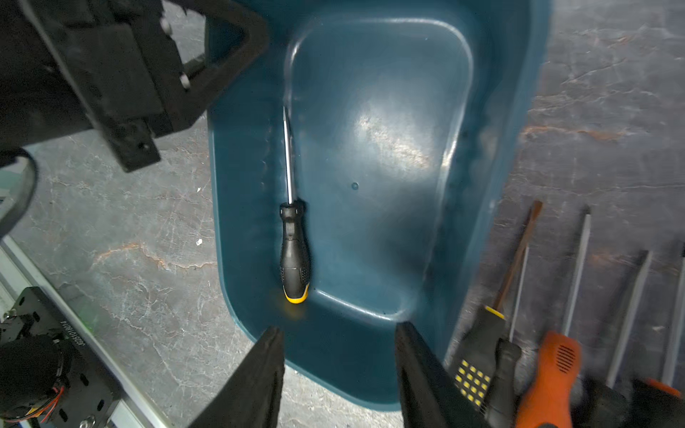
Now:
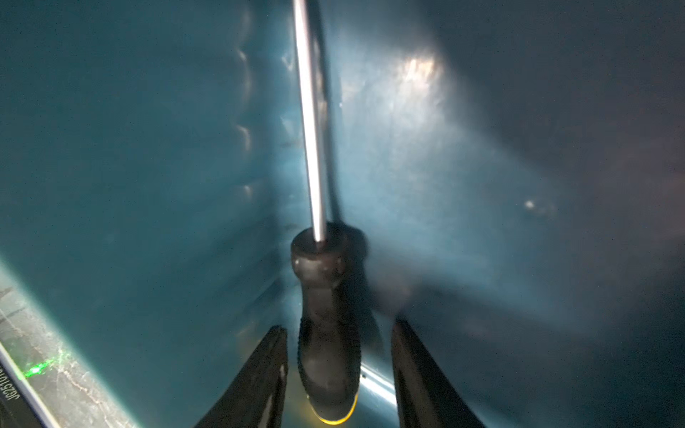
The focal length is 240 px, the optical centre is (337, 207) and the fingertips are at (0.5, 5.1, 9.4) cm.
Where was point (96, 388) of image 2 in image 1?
[149, 326]
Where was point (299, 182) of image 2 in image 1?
[284, 184]
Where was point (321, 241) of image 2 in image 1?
[291, 203]
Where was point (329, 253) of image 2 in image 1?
[293, 206]
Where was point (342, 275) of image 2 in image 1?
[298, 215]
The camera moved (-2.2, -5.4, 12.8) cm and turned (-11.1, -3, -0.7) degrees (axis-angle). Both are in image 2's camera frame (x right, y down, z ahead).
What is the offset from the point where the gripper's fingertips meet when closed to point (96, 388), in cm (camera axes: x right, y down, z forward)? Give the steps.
Match in image 1: (149, 326)
Lens distortion: small
Without the rotation = (149, 326) rotated by (11.1, 3, 0.7) degrees = (179, 267)
Disparity in y = 267 - 388 = -121 px
Pixels from centre = 267 - 207 = 60 px
Depth = (focal length × move down - pixels from centre × move ahead) / disparity = (240 × (-5.4) - 60 × 12.8) / (-121) = (-1296 - 768) / (-121) = -2064 / (-121) = 17.1 cm
Right of the camera ≈ -17.2 cm
Down from the camera ≈ 12.1 cm
From the fingertips = (right, down, depth) - fingertips = (-17.2, 12.1, 17.1) - (0.5, 5.1, 9.4) = (-17.7, 7.0, 7.7) cm
Between the fingers? no
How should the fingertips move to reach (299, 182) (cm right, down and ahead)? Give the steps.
Match in image 1: (284, 184)
Lens distortion: small, but non-square pixels can throw off triangulation
Estimated depth ≈ 8.8 cm
Right of the camera = (x - centre x) × depth / focal length = (299 - 337) × 8.8 / 240 = -1.4 cm
Down from the camera = (y - centre y) × depth / focal length = (182 - 207) × 8.8 / 240 = -0.9 cm
From the fingertips = (right, down, depth) - fingertips = (-1.4, -0.9, 8.8) - (0.5, 5.1, 9.4) = (-1.9, -6.0, -0.6) cm
Between the fingers? no
